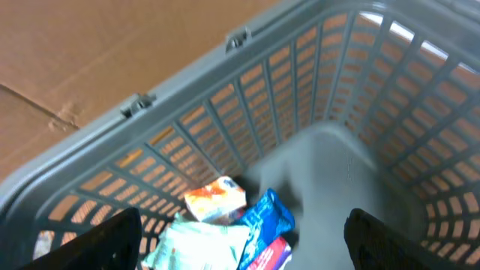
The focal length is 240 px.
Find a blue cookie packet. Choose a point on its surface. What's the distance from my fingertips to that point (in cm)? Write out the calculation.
Where the fingertips would meet: at (239, 222), depth ≈ 9.5 cm
Blue cookie packet: at (268, 220), depth ≈ 31.1 cm
Ahead = object depth - fingertip depth = 31.1 - 9.5 = 21.6 cm
Right of the fingertips ≈ 3.5 cm
Down from the fingertips ≈ 7.4 cm
Total distance = √(ahead² + right² + down²) = √(21.6² + 3.5² + 7.4²) = 23.1 cm
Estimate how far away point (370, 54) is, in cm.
27.6
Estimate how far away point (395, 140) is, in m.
0.330
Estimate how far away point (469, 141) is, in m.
0.238
